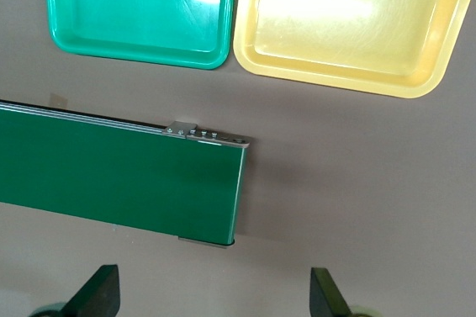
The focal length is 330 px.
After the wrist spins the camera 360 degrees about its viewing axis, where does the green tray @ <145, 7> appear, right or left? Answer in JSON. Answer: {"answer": "left"}
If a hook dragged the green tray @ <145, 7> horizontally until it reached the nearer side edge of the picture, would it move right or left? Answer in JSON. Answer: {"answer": "left"}
